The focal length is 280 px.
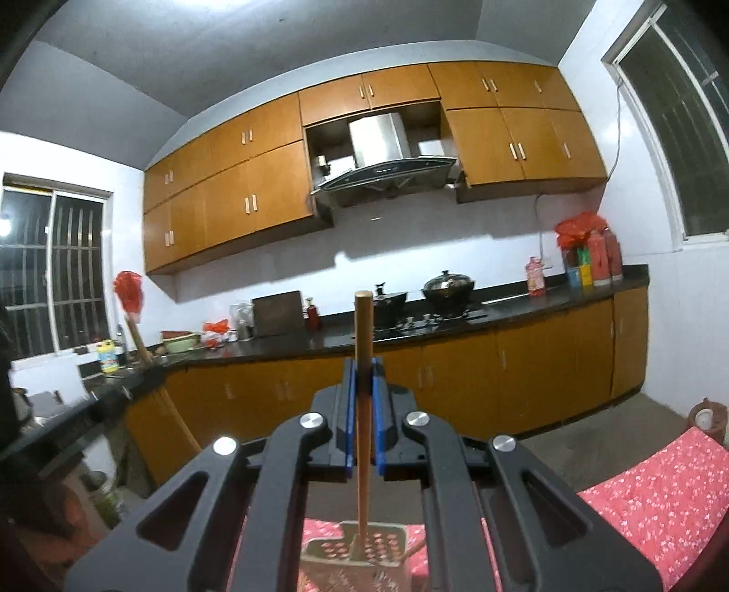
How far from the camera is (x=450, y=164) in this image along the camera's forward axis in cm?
136.3

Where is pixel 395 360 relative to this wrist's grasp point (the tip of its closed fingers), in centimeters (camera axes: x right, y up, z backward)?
(15.5, -26.9, -119.4)

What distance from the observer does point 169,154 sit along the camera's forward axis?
67.94 inches

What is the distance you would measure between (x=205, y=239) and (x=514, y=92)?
2343 millimetres

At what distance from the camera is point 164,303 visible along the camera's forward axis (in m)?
2.04

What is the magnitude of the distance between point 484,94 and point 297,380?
2082mm

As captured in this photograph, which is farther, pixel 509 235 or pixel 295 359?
pixel 509 235

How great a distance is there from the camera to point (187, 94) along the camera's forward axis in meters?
1.39

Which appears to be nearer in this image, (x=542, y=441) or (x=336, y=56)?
(x=542, y=441)

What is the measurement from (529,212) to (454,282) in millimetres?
897

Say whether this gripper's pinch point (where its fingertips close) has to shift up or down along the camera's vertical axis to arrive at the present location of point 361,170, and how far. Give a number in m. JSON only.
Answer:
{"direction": "up", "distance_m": 0.718}

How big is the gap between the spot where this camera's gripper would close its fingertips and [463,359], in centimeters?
126.9

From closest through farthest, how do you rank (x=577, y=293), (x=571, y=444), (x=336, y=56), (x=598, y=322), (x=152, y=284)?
(x=571, y=444) → (x=598, y=322) → (x=577, y=293) → (x=336, y=56) → (x=152, y=284)

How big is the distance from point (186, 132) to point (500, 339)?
2.75m

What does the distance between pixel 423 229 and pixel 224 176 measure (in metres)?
1.42

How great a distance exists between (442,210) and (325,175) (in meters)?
0.87

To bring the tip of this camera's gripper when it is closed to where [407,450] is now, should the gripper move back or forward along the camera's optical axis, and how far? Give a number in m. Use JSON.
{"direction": "back", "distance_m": 0.062}

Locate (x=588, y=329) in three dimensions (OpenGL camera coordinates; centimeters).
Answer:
(121.9, -17.3, -114.5)

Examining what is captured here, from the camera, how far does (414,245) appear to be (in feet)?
6.01

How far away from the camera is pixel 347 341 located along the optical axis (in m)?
1.43

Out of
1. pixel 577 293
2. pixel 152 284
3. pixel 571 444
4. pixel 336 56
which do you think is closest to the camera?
pixel 571 444

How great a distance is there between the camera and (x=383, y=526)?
238 mm

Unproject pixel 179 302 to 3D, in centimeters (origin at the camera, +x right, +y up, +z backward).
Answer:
(-170.4, -4.7, -219.1)

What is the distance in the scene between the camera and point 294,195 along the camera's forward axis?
5.126 ft

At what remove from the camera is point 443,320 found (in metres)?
1.41

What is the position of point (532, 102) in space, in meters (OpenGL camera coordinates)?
(1.131, 1.305, -1.272)

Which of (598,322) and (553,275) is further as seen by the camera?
(553,275)
